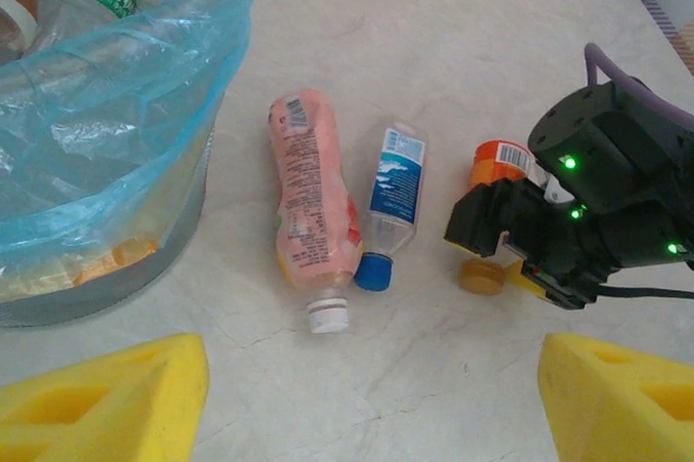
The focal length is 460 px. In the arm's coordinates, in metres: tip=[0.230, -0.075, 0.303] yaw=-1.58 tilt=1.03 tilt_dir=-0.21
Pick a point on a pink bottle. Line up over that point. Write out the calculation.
Pink bottle: pixel (312, 206)
Spot straight below the gripper: (245, 431)
Error right in the image ≈ 0.027 m
Error up in the image ≈ 0.152 m
Image right, in the arm's axes = (cos(yaw), sin(yaw)) = (cos(-1.58), sin(-1.58)) = (-0.009, -1.000)
Image up, in the arm's axes = (-sin(yaw), cos(yaw)) = (1.000, -0.009)
Move = error right * image right + error up * image up = 0.027 * (-0.009, -1.000) + 0.152 * (1.000, -0.009) = (0.152, -0.028) m
Target = tip + move = (0.230, -0.075) + (0.152, -0.028) = (0.382, -0.103) m
Distance to move = sqrt(0.152^2 + (-0.028)^2) = 0.155 m
Lined up before the move (within 0.02 m)? 0.155 >= 0.02, so no
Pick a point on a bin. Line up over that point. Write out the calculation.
Bin: pixel (119, 254)
Spot straight below the gripper: (245, 431)
Error right in the image ≈ -0.065 m
Error up in the image ≈ 0.042 m
Image right, in the arm's axes = (cos(yaw), sin(yaw)) = (cos(-1.58), sin(-1.58)) = (-0.009, -1.000)
Image up, in the arm's axes = (-sin(yaw), cos(yaw)) = (1.000, -0.009)
Move = error right * image right + error up * image up = -0.065 * (-0.009, -1.000) + 0.042 * (1.000, -0.009) = (0.043, 0.065) m
Target = tip + move = (0.230, -0.075) + (0.043, 0.065) = (0.273, -0.010) m
Distance to move = sqrt(0.043^2 + 0.065^2) = 0.078 m
Lined up before the move (within 0.02 m)? 0.078 >= 0.02, so no
